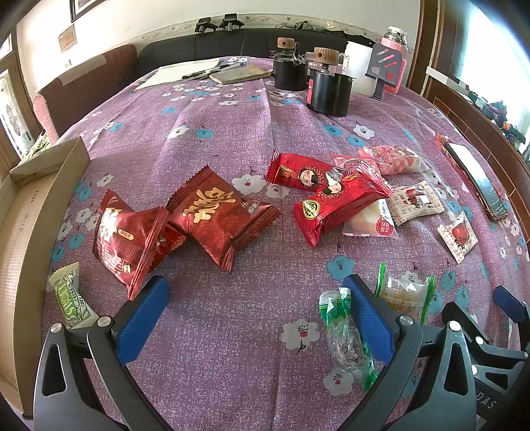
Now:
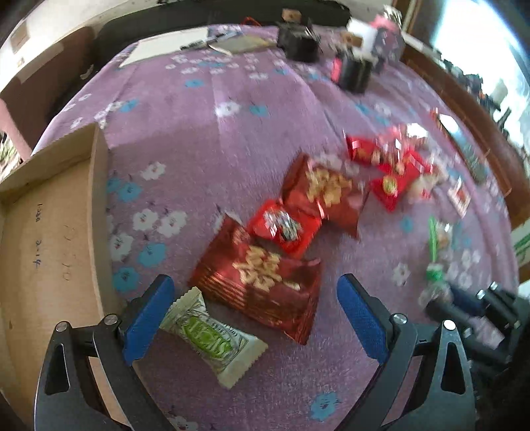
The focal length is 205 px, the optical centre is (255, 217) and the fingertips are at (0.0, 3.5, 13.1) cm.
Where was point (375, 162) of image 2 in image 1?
[306, 183]
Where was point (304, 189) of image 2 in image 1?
[186, 206]
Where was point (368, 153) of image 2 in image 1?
[296, 172]
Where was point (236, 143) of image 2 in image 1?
[164, 161]
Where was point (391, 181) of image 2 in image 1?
[312, 204]
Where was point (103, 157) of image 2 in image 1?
[78, 165]
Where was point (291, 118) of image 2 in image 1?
[233, 140]
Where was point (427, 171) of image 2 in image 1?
[385, 194]
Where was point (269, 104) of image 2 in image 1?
[218, 127]
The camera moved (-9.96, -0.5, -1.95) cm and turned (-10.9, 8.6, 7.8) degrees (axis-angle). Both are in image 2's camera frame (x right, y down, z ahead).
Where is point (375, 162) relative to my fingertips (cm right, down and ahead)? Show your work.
Match in image 1: (306, 183)
Lens distortion: too large to triangulate
Depth ≈ 15.9 cm
Right of the camera ≈ 11.0 cm
Down from the camera ≈ -5.0 cm
Offset = (right, down, depth) - fingertips = (11.0, -5.0, 15.9) - (0.0, 3.5, 13.1) = (11.0, -8.5, 2.8) cm
Between the fingers? no
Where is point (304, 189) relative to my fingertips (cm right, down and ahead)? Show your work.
Match in image 1: (186, 206)
Lens distortion: small
With the camera's turn undone = (186, 206) rotated by (10.9, -8.6, -7.8) degrees = (144, 177)
Disparity in x = 144 - 304 = -160 px
Pixels from centre = 144 - 255 = -111 px
Depth = (focal length · move right - pixels from centre · move ahead) / disparity = (205 · (-9.96) - (-111) · (-1.95)) / (-160) = (-2041.8 - 216.45) / (-160) = -2258.25 / (-160) = 14.1 cm
Right of the camera = (x - centre x) · depth / focal length = (304 - 255) · 14.1 / 205 = 3.4 cm
Down from the camera = (y - centre y) · depth / focal length = (189 - 217) · 14.1 / 205 = -1.9 cm
Offset = (right, down, depth) - fingertips = (3.4, -1.9, 14.1) - (0.0, 3.5, 13.1) = (3.4, -5.4, 1.0) cm
Between the fingers? no
